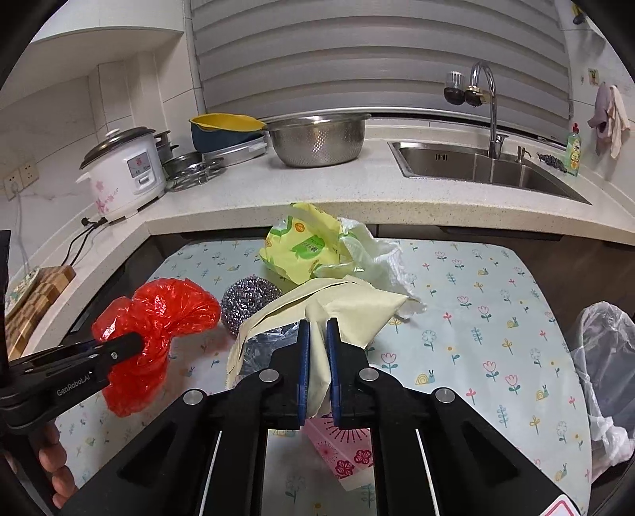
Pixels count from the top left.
dist the white rice cooker at (x=123, y=171) to the sink at (x=484, y=167) ... 110 cm
Distance (the cream paper pouch at (x=349, y=306), the steel colander at (x=318, y=139)) ... 46 cm
the steel wool scourer at (x=248, y=300) depth from viewpoint ... 27 cm
front-most of the sink at (x=484, y=167), the yellow-green wipes packet at (x=306, y=250) ... The yellow-green wipes packet
nearer item, the speckled counter at (x=357, y=187) vs the steel colander at (x=318, y=139) ... The speckled counter
depth at the cream paper pouch at (x=349, y=306) ... 14 cm
depth reading for the white rice cooker at (x=123, y=171) ... 44 cm
the spot at pixel (x=383, y=330) z distance from camera ... 25 cm
